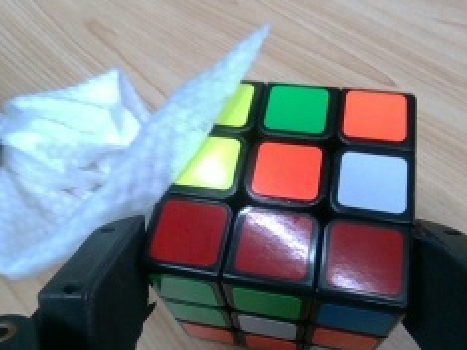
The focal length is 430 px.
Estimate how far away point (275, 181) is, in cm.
8.5
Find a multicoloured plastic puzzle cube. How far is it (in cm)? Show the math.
Pixel: (279, 243)
Opposite edges: (156, 211), (410, 232)
Apparent size = sqrt((410 - 156)^2 + (232 - 211)^2) = 255 px
Actual size: about 4.8 cm
Depth = focal length * actual size / apparent size = 430 * 4.8 / 255 = 8.1 cm
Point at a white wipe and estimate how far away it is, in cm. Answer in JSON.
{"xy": [98, 156], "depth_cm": 12.6}
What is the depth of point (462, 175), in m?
0.16
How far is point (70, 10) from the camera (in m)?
0.23
